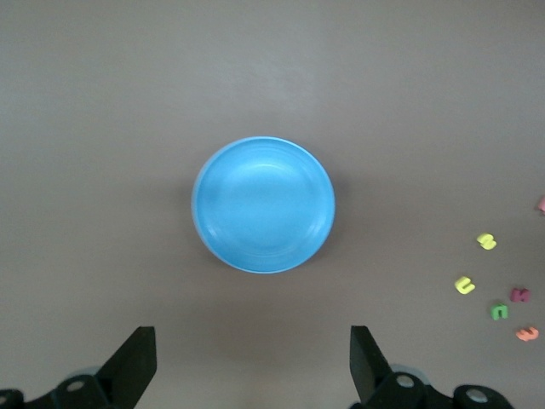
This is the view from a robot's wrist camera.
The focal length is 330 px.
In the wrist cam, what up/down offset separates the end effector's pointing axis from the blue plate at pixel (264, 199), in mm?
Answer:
up by 46 millimeters
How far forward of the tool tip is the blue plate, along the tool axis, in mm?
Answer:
323 millimeters
